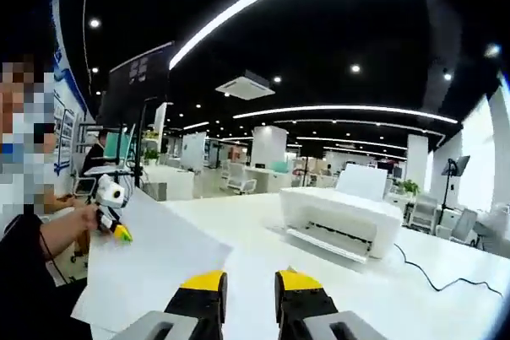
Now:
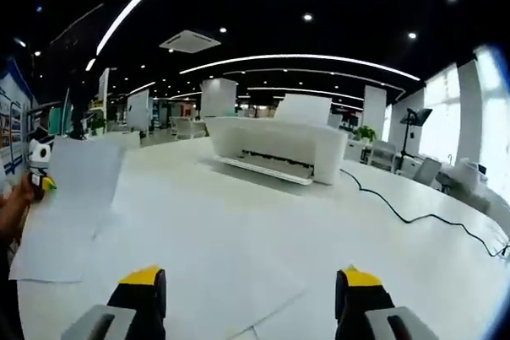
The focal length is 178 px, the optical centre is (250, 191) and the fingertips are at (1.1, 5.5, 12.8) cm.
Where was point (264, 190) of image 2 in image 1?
[328, 265]
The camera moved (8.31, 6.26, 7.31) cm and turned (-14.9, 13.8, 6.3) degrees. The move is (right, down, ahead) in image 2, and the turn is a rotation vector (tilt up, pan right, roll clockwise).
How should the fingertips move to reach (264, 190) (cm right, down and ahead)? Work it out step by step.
In image 1: (328, 265)
Lens distortion: too large to triangulate
Depth ≈ 38.4 cm
Right of the camera ≈ 3.0 cm
Down from the camera ≈ -0.4 cm
From the fingertips = (right, down, depth) - fingertips = (3.0, -0.4, 38.4) - (1.1, 5.5, 12.8) = (1.9, -5.9, 25.6) cm
Between the fingers? no
